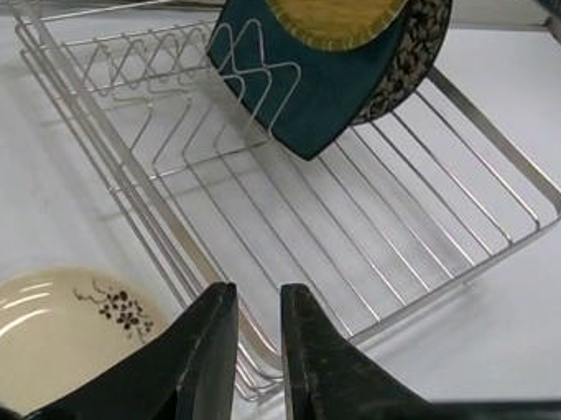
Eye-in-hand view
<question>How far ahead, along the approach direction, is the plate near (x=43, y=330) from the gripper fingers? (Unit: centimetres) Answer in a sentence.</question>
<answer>The forward offset of the plate near (x=43, y=330) from the gripper's fingertips along the tool axis is 13.4 cm.</answer>
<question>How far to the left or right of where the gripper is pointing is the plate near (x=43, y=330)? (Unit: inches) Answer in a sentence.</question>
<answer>Relative to the jaws, the side-to-side position of the plate near (x=43, y=330) is 6.0 in to the left.</answer>
